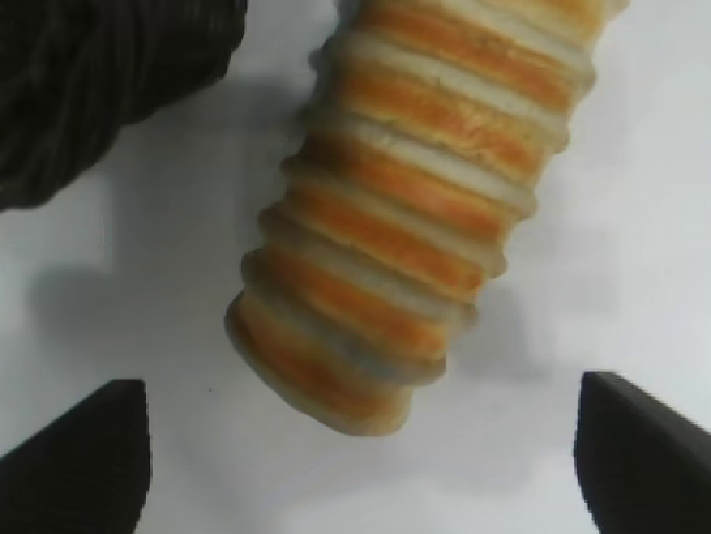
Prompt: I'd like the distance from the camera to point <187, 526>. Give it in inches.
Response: about 7 in

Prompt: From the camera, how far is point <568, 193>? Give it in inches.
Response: about 7 in

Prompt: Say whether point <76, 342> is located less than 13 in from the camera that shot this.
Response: yep

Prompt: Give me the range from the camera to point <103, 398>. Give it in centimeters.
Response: about 11 cm

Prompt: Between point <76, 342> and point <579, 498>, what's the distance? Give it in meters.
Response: about 0.14 m

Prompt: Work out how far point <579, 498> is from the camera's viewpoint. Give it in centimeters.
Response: about 17 cm

